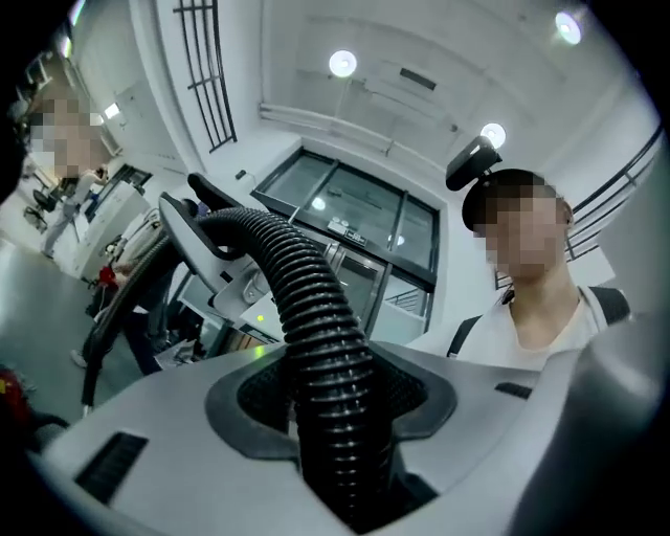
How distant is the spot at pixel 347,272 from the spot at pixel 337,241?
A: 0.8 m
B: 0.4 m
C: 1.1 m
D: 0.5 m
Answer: D: 0.5 m
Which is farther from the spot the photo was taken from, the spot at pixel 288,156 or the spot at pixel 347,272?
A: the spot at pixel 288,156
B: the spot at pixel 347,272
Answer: A: the spot at pixel 288,156
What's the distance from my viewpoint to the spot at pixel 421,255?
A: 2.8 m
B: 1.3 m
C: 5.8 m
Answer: A: 2.8 m
